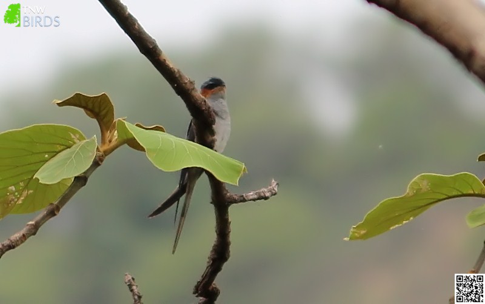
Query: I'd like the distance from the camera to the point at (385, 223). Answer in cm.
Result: Maybe 73.7 centimeters.
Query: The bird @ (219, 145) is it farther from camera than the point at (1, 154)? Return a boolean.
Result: true
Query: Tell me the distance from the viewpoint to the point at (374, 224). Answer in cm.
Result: That's 73.7 centimeters.
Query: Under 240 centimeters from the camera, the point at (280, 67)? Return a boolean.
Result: true
